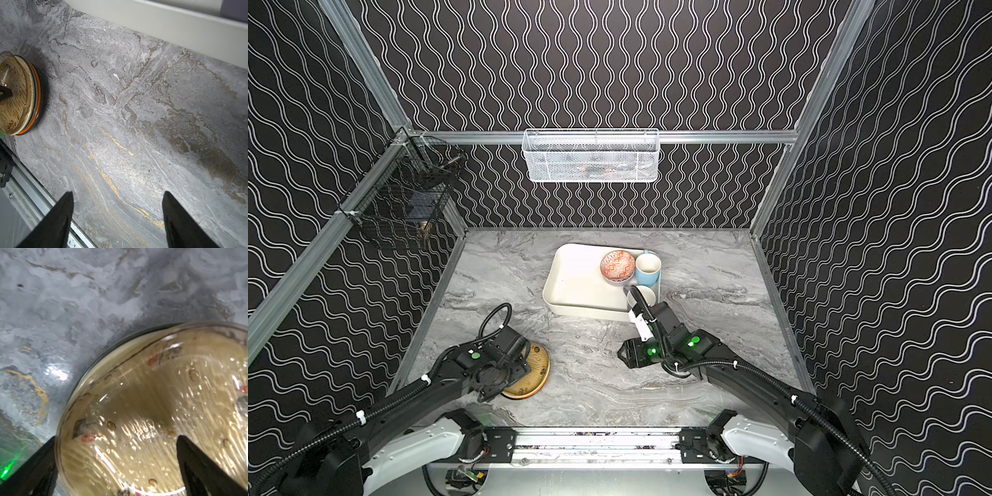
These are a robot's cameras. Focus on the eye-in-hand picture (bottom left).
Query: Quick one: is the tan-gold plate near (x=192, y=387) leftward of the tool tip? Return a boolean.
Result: false
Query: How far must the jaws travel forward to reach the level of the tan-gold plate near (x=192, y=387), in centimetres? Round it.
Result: 2 centimetres
